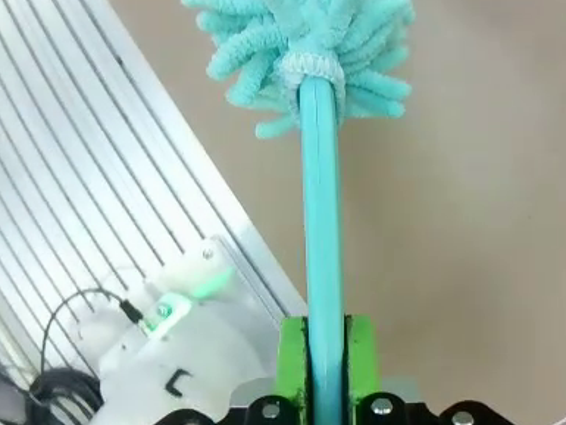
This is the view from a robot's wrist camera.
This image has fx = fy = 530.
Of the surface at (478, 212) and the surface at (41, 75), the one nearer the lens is the surface at (478, 212).
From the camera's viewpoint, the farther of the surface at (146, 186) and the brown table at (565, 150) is the surface at (146, 186).
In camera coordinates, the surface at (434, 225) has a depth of 38.6 cm.
